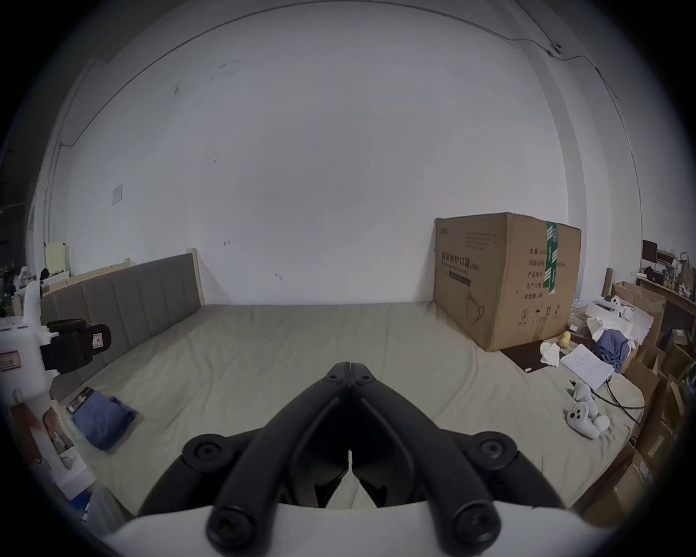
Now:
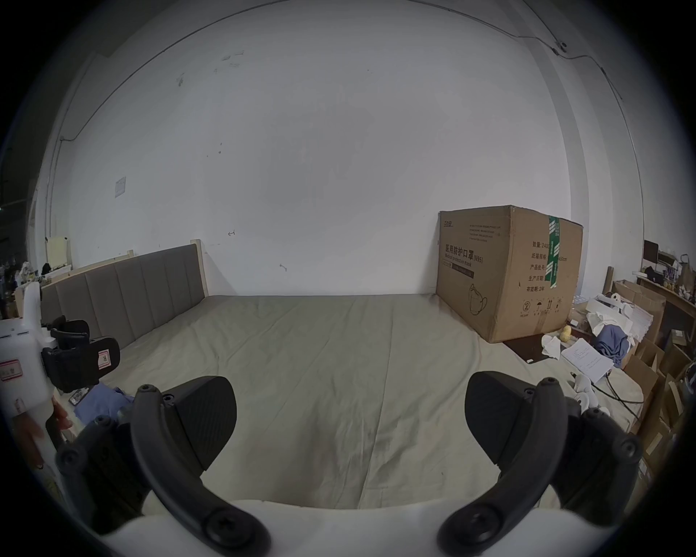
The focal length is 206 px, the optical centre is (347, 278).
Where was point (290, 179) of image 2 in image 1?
[285, 188]
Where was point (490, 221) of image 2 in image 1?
[486, 229]
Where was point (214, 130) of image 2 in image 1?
[209, 138]
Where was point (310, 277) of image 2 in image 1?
[306, 286]
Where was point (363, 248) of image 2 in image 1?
[358, 257]
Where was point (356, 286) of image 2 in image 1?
[352, 295]
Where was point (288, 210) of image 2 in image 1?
[283, 219]
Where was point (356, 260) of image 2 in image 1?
[352, 269]
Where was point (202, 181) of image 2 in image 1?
[198, 189]
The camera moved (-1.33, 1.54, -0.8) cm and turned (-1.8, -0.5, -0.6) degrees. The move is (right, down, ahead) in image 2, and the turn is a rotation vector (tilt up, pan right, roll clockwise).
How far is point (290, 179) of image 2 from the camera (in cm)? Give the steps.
Same point in image 1: (285, 188)
Lens distortion: too large to triangulate
Depth by eye ≈ 104.8 cm
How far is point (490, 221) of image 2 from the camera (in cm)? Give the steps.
Same point in image 1: (486, 229)
Lens distortion: too large to triangulate
Depth by eye ≈ 62.5 cm
